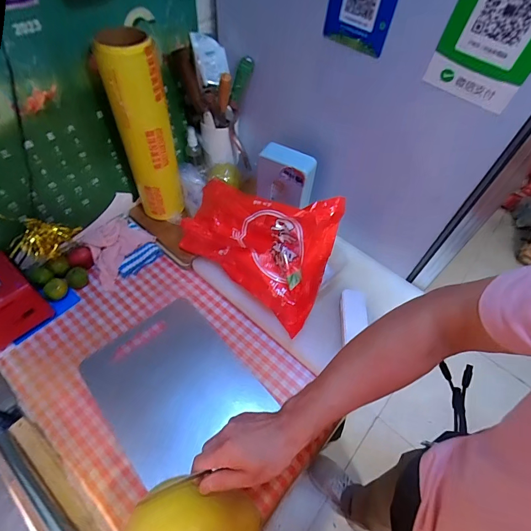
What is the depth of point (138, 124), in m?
0.602
